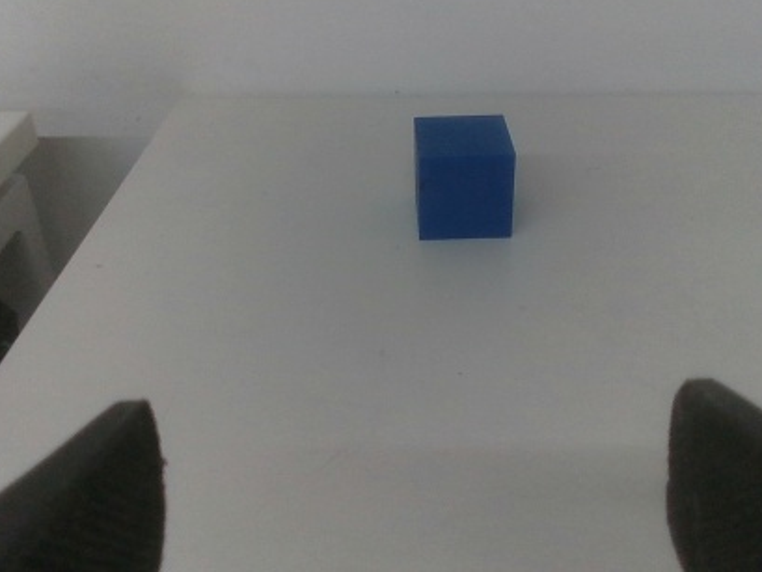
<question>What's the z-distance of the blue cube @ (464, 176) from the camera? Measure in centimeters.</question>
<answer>43.1</answer>
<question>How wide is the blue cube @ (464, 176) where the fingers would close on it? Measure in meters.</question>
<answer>0.050</answer>
